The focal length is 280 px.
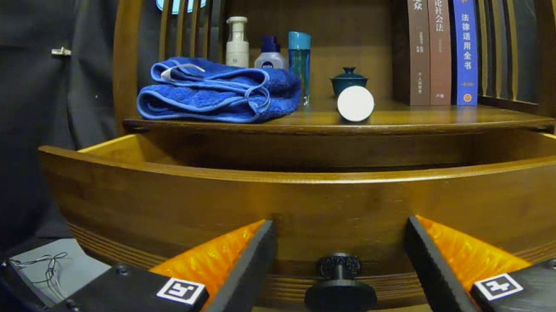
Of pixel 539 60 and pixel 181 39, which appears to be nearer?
pixel 539 60

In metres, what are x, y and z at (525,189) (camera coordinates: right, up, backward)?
(0.147, -0.033, -0.121)

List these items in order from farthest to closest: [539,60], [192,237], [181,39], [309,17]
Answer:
[309,17] > [181,39] > [539,60] > [192,237]

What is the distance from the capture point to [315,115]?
33.3cm

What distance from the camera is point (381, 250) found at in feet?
0.486

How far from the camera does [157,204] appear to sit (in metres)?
0.169

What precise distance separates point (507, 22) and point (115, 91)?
55.2 cm

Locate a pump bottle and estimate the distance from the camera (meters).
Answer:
(237, 42), 0.464 meters

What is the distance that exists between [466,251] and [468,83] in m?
0.401

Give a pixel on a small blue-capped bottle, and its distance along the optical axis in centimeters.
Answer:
(270,52), 47.5 centimeters

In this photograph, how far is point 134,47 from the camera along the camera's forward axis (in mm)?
303

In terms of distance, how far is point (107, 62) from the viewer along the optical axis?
959mm

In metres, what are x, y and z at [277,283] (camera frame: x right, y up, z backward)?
(-0.006, -0.099, -0.169)

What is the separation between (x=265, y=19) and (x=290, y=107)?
13.18 inches

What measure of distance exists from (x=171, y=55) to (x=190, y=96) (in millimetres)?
198

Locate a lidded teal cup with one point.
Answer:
[348, 80]

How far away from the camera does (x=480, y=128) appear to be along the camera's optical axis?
0.735 ft

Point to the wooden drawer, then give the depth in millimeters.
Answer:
(334, 203), 143 millimeters

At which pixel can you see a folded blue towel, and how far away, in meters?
(219, 91), 0.294 meters

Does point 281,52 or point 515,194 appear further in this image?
point 281,52

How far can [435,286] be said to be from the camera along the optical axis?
8.7cm

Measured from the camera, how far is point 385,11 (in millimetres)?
490
